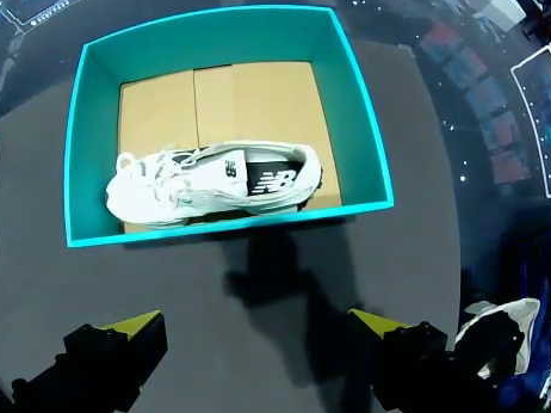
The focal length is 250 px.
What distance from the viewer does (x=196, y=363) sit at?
0.341 meters

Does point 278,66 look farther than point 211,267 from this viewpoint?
Yes

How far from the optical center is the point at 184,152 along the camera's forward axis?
0.304m

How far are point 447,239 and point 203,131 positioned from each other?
0.497 m

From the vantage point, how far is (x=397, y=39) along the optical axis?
0.469 m

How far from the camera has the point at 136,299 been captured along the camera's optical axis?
13.48 inches

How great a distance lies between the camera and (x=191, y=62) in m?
0.367

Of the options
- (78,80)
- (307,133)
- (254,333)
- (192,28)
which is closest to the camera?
(78,80)

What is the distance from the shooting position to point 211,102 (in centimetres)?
38.6

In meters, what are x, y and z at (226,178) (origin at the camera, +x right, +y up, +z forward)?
(-0.053, 0.031, 0.270)

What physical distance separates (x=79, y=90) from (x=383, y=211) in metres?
0.502

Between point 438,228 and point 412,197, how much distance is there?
8.9 centimetres

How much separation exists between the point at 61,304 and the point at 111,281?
0.142m

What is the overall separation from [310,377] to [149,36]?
60.4 centimetres

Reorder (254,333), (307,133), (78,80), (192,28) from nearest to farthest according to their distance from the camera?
(78,80)
(192,28)
(254,333)
(307,133)

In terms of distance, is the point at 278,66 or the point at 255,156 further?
the point at 278,66

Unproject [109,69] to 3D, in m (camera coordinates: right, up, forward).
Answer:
(-0.273, 0.240, 0.314)

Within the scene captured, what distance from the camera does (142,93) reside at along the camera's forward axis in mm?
373

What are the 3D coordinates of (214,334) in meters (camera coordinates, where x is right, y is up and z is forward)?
(-0.094, -0.200, 0.352)

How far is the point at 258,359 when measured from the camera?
1.164ft

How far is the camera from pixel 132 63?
0.323 meters

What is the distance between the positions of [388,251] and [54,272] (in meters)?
0.610

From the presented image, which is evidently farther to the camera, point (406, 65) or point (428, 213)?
point (406, 65)
